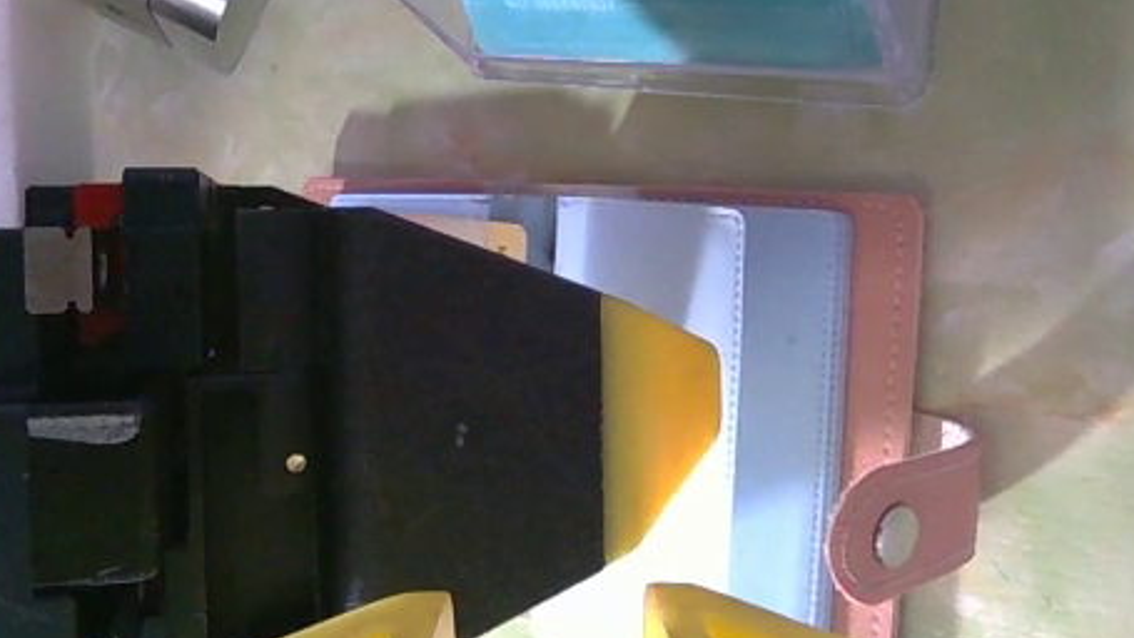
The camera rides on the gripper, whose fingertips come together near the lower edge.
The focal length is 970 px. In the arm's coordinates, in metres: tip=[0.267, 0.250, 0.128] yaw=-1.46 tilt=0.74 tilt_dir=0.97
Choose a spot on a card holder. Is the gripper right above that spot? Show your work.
Card holder: pixel (786, 380)
Going straight down, the gripper lands at: (878, 450)
Gap right in the picture ≈ -0.016 m
Gap up in the picture ≈ 0.014 m
Picture right, in the arm's axes = (cos(yaw), sin(yaw)) = (cos(-1.46), sin(-1.46)) = (0.111, -0.994)
Picture up, in the arm's axes = (-sin(yaw), cos(yaw)) = (0.994, 0.111)
Move = gap right * picture right + gap up * picture up = -0.016 * (0.111, -0.994) + 0.014 * (0.994, 0.111) = (0.012, 0.017) m
Goal = tip + move = (0.267, 0.250) + (0.012, 0.017) = (0.279, 0.267) m
Length of the move = sqrt(0.012^2 + 0.017^2) = 0.021 m
Lined up (within 0.02 m)? 0.021 >= 0.02, so no
